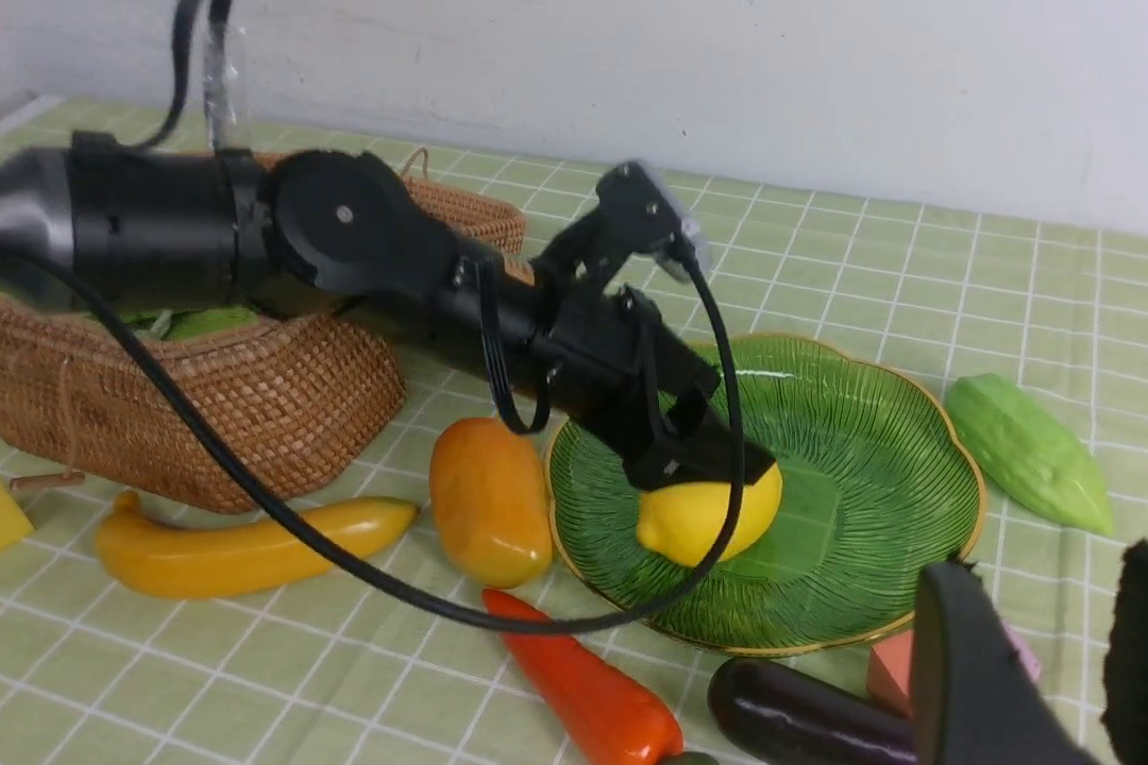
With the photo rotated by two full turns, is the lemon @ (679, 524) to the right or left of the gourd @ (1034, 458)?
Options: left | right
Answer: left
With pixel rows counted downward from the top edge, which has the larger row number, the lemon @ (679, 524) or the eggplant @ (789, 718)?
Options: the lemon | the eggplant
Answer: the eggplant
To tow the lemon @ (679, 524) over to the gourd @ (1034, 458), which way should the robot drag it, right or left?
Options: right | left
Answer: right
